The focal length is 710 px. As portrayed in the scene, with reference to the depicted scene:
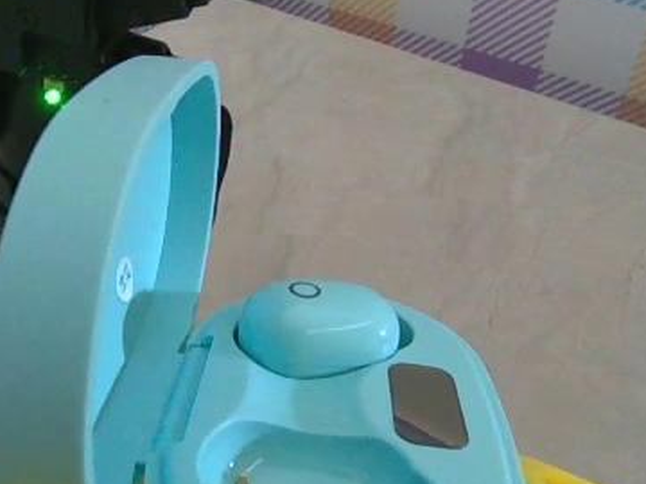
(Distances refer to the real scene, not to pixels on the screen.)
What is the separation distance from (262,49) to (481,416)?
0.676 m

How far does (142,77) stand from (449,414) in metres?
0.050

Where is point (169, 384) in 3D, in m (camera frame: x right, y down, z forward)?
(-0.019, 0.017, 0.086)

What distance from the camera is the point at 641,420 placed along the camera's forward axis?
390 millimetres

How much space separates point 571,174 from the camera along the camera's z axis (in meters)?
0.570

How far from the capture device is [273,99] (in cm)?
64.0

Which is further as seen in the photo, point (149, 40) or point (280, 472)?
point (149, 40)

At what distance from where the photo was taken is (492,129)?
0.616 m

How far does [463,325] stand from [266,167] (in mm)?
209

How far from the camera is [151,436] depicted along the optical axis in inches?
3.03

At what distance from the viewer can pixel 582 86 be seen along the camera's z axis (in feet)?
2.385

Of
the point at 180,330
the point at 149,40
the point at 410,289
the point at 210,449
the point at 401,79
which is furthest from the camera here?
the point at 401,79

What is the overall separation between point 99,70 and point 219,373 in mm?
174

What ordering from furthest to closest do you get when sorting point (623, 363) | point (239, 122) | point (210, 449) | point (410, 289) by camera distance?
point (239, 122), point (410, 289), point (623, 363), point (210, 449)

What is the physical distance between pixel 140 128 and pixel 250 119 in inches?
21.96

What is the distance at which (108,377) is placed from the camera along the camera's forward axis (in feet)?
0.270

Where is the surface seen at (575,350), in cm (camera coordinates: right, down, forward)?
(15.4, 6.6, 42.8)

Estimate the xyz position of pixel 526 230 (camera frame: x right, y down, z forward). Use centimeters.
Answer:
(14.9, -0.8, 51.4)

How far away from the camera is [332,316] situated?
0.289 ft

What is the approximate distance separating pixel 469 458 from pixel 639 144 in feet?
2.000

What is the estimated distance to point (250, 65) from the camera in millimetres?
687

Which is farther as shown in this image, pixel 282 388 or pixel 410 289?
pixel 410 289
